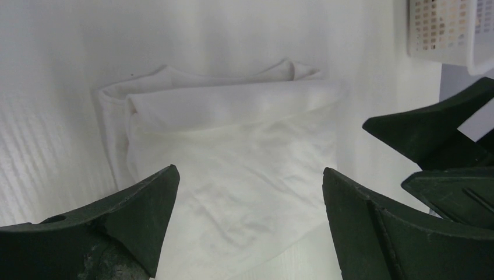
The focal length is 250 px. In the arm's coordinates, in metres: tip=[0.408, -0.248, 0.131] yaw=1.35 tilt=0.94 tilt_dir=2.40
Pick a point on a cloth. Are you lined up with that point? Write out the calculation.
Cloth: pixel (244, 135)
Spot straight below the gripper: (181, 148)
Error right in the image ≈ 0.073 m
Error up in the image ≈ 0.009 m
Image right, in the arm's axes = (cos(yaw), sin(yaw)) = (cos(1.35), sin(1.35)) = (0.219, 0.976)
Image up, in the arm's axes = (-sin(yaw), cos(yaw)) = (-0.976, 0.219)
Move = error right × image right + error up × image up = 0.073 × (0.219, 0.976) + 0.009 × (-0.976, 0.219) = (0.007, 0.073) m
Goal = tip + move = (0.408, -0.248) + (0.007, 0.073) = (0.415, -0.175) m
Distance to move = √(0.007² + 0.073²) = 0.073 m
Lined up (within 0.02 m)? 0.073 ≥ 0.02, so no
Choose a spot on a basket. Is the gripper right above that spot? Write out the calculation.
Basket: pixel (451, 23)
Spot straight below the gripper: (181, 148)
Error right in the image ≈ 0.397 m
Error up in the image ≈ 0.175 m
Image right, in the arm's axes = (cos(yaw), sin(yaw)) = (cos(1.35), sin(1.35)) = (0.219, 0.976)
Image up, in the arm's axes = (-sin(yaw), cos(yaw)) = (-0.976, 0.219)
Move = error right × image right + error up × image up = 0.397 × (0.219, 0.976) + 0.175 × (-0.976, 0.219) = (-0.084, 0.426) m
Goal = tip + move = (0.408, -0.248) + (-0.084, 0.426) = (0.324, 0.178) m
Distance to move = √((-0.084)² + 0.426²) = 0.434 m
Lined up (within 0.02 m)? 0.434 ≥ 0.02, so no
